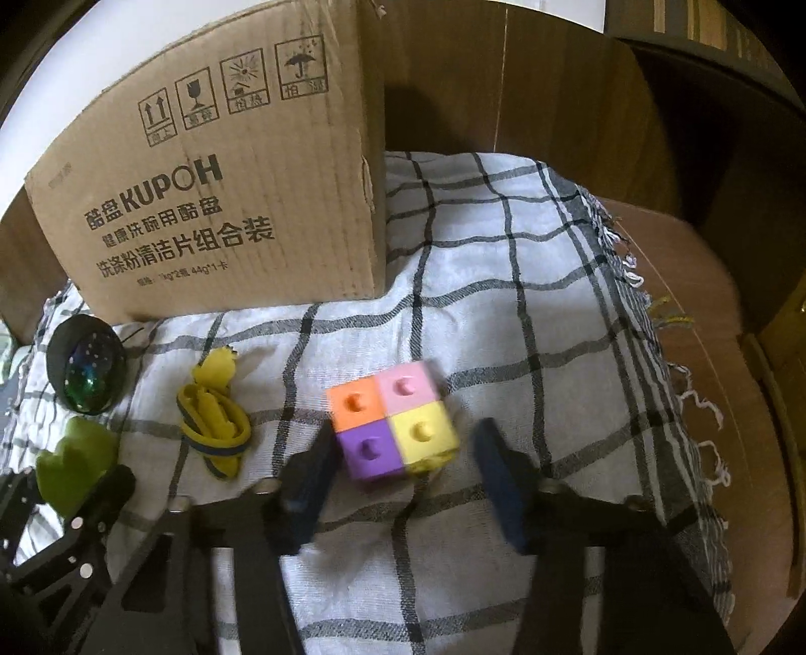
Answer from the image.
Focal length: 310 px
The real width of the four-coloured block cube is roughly 4 cm.
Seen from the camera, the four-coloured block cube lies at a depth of 11 cm.
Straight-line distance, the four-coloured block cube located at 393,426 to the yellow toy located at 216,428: 8 cm.
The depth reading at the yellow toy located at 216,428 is 11 cm.
